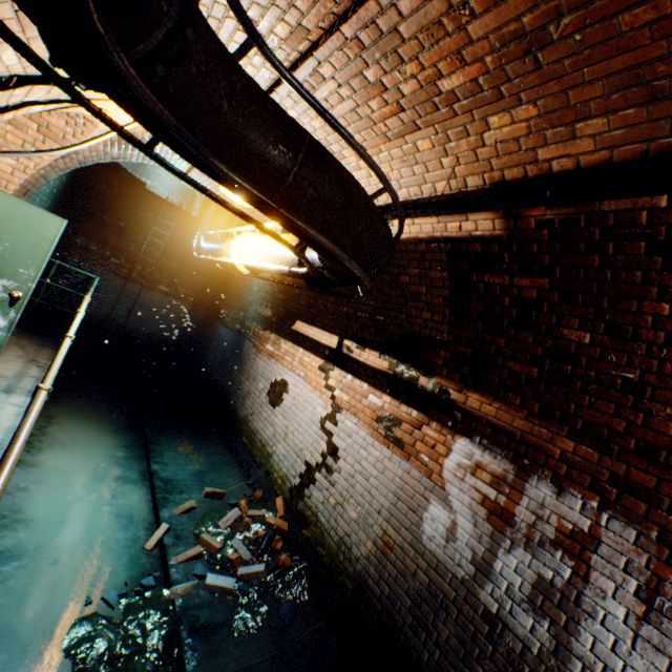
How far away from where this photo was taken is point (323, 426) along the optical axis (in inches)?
190

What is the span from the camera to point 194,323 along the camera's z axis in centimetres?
1131

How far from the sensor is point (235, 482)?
5496 mm

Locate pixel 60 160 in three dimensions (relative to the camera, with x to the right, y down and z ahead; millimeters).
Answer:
(-3925, -2505, 4785)

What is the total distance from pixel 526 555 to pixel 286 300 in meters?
5.47

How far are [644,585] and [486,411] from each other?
1.43m

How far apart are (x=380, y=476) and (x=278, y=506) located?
179 cm

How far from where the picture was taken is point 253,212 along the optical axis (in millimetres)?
6332

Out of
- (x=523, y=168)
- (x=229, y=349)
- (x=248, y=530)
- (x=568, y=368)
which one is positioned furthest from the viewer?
(x=229, y=349)

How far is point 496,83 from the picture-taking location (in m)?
1.81

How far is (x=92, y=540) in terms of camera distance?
148 inches

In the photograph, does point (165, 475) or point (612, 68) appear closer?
point (612, 68)

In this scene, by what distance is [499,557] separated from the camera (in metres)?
2.71

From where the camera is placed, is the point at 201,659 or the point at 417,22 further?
the point at 201,659

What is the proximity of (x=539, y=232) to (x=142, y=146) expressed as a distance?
2.53m

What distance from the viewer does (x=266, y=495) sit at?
203 inches

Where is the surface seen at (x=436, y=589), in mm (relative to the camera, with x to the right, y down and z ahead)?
(888, 2245, 2975)

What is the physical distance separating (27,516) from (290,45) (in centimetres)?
519

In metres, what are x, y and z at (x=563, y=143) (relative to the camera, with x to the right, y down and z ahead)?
(1.34, -1.14, 1.98)

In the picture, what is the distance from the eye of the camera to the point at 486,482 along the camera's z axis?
296cm

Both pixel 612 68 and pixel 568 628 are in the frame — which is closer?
pixel 612 68

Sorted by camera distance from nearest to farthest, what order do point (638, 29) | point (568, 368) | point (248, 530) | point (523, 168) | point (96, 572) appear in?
point (638, 29) < point (523, 168) < point (568, 368) < point (96, 572) < point (248, 530)

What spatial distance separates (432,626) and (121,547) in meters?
3.40
